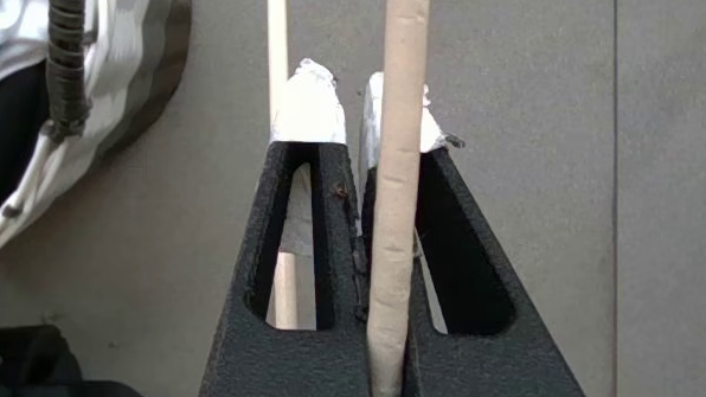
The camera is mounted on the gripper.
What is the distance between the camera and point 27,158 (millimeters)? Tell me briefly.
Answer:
Point 27,158 sits 364 millimeters from the camera.
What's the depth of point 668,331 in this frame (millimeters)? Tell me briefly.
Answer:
Point 668,331 lies at roughly 707 millimeters from the camera.
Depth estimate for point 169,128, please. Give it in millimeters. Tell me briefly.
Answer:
Along the camera's viewing axis, point 169,128 is 675 millimeters out.
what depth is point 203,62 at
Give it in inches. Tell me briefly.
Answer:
Looking through the camera, point 203,62 is about 26.3 inches away.
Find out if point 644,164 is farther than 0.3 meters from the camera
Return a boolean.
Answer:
True
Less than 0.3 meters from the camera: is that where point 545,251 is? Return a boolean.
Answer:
False
